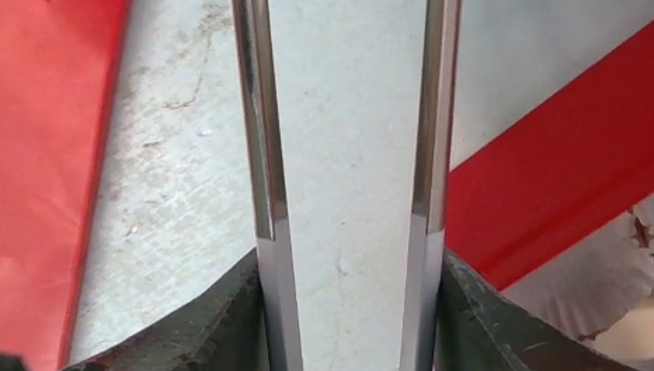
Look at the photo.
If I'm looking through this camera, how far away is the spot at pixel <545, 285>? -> 23.3 cm.
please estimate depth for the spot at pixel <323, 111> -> 21.1 cm.
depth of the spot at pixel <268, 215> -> 11.9 cm.
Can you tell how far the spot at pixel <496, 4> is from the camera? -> 19.1 cm.
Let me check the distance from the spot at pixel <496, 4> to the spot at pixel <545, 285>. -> 11.0 cm.
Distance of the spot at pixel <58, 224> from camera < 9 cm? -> No.
